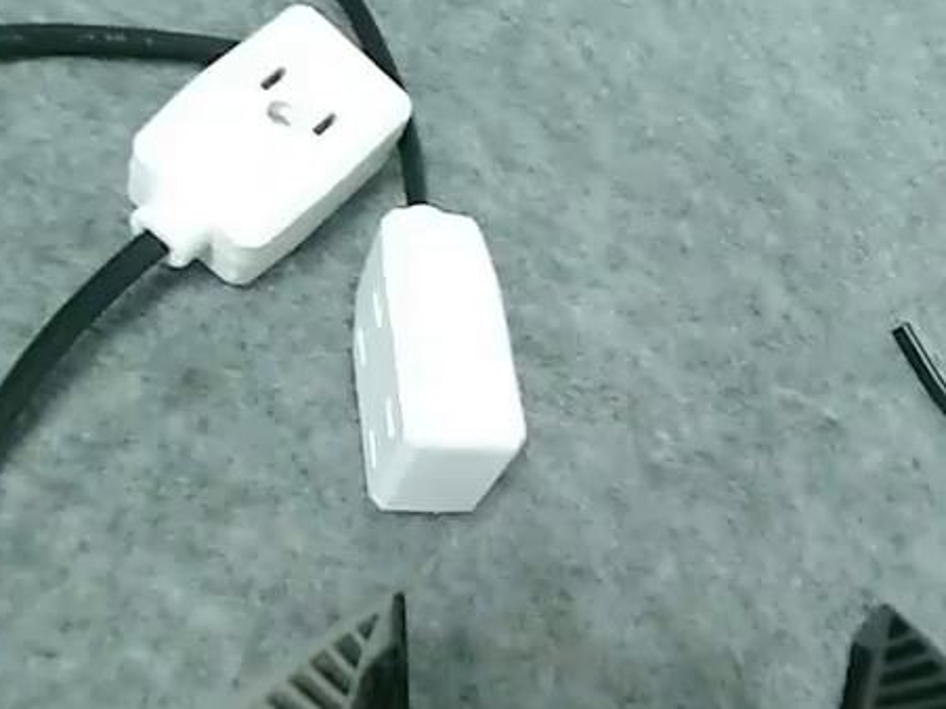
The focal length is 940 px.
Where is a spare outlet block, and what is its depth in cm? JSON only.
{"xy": [439, 368], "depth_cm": 15.6}
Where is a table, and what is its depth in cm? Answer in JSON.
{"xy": [722, 275], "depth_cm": 24.5}
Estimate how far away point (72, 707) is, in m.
0.141
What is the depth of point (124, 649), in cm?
14.8
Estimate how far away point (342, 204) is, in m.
0.197
